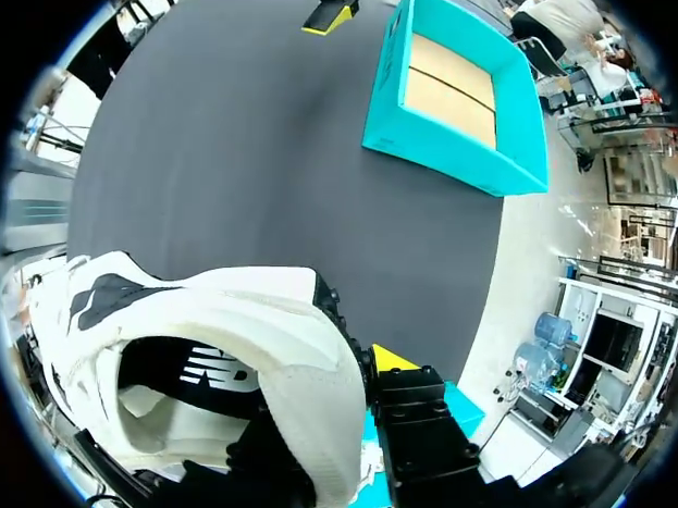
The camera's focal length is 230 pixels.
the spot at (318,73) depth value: 305 millimeters
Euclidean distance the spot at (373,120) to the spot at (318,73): 153 millimeters
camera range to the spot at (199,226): 303 millimeters
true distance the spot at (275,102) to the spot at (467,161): 309 millimeters
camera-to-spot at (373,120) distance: 283 millimeters
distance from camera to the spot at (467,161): 275 millimeters
